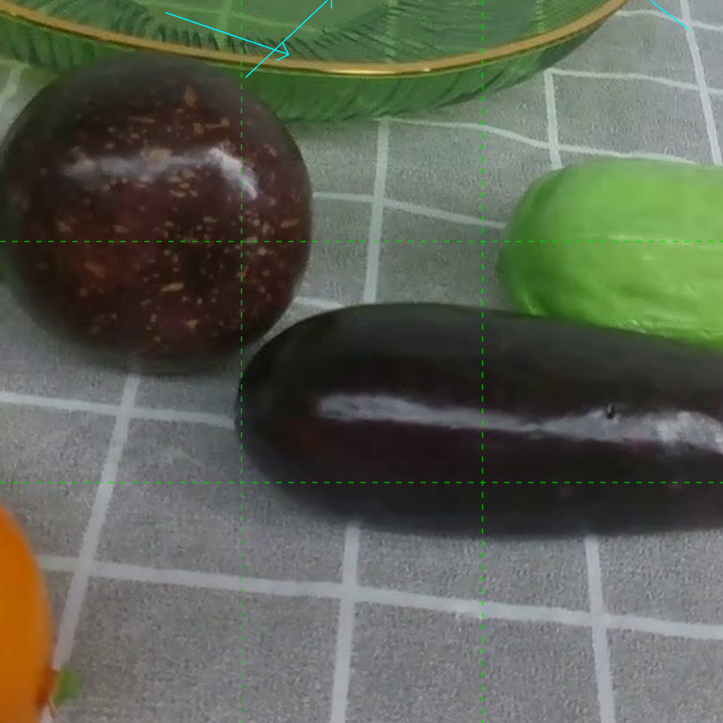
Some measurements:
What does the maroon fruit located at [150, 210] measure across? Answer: 62 mm
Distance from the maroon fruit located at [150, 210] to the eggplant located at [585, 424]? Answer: 90 mm
